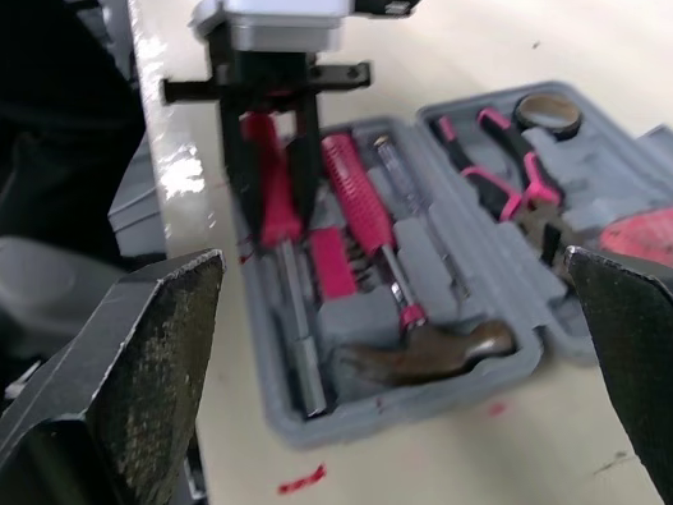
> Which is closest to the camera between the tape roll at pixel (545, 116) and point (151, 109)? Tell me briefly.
the tape roll at pixel (545, 116)
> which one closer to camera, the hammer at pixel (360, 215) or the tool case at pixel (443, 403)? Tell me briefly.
The tool case is in front.
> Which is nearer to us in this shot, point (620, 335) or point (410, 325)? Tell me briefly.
Point (620, 335) is closer.
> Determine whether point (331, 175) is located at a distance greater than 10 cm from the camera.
yes
